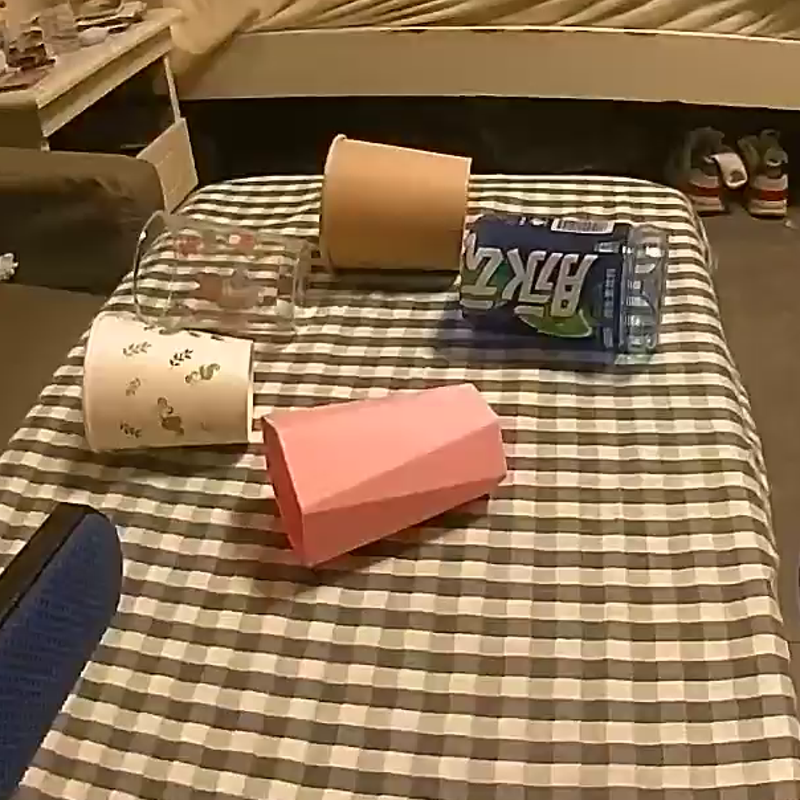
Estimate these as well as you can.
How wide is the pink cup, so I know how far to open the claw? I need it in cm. about 5.9 cm
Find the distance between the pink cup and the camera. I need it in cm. about 32.3 cm
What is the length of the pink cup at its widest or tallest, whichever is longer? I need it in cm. about 10.0 cm
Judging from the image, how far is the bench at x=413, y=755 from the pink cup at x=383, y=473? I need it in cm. about 11.4 cm
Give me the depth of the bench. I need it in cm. about 26.2 cm
